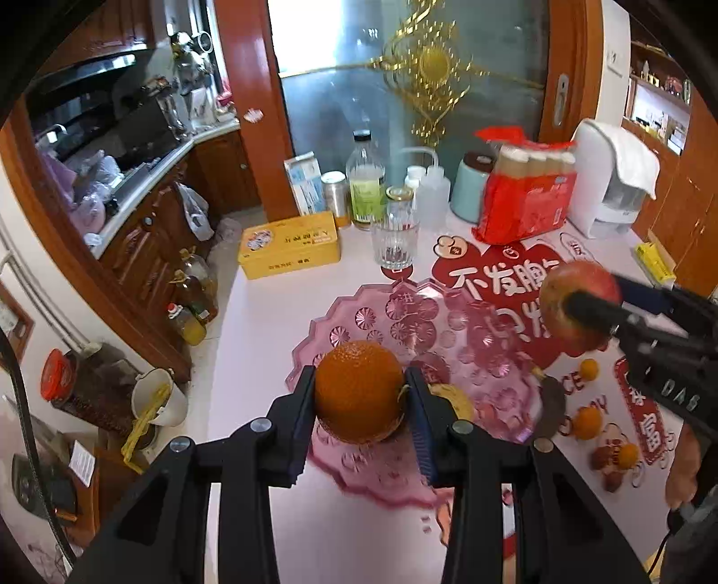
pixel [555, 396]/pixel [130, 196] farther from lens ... pixel [130, 196]
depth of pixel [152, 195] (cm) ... 105
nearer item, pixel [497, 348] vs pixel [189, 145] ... pixel [497, 348]
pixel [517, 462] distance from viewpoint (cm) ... 6
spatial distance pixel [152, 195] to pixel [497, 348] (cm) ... 156
